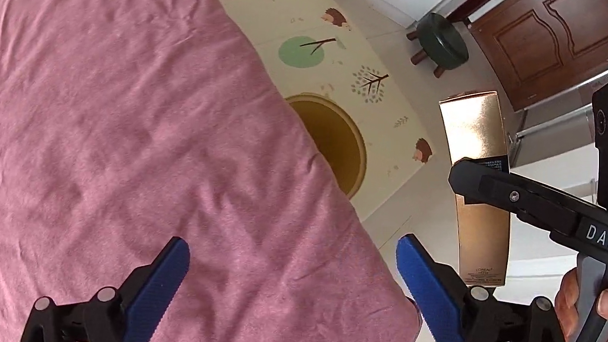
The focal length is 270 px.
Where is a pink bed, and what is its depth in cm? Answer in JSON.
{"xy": [97, 92], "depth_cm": 24.1}
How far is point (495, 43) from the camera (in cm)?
168.6
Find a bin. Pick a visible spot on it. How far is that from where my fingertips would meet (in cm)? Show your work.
Where the fingertips would meet: at (292, 235), depth: about 13.1 cm
Bin: at (346, 135), depth: about 69.7 cm
Ahead = object depth - fingertip depth = 69.7 - 13.1 = 56.6 cm
Right of the fingertips: about 14.3 cm
Down from the fingertips: about -11.6 cm
Straight-line distance = sqrt(ahead^2 + right^2 + down^2) = sqrt(56.6^2 + 14.3^2 + (-11.6)^2) = 59.5 cm
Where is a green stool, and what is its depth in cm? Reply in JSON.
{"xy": [441, 43], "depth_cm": 109.6}
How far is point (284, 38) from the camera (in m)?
0.99
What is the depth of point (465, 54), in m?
1.15
